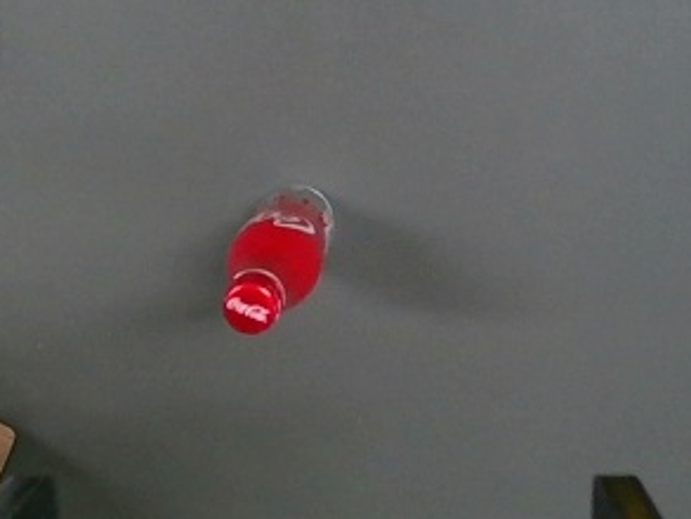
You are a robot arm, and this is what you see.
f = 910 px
How far does pixel [258, 409] lie from the point of view of this shot? Tell me briefly. Answer: Around 655 mm.
Length of the straight line joining pixel [258, 409] and pixel [8, 251]? Tell me briefly. Answer: It comes to 205 mm.
In this photo, does pixel [173, 414] lie less than 1000 mm from the point the shot was taken from? Answer: Yes.
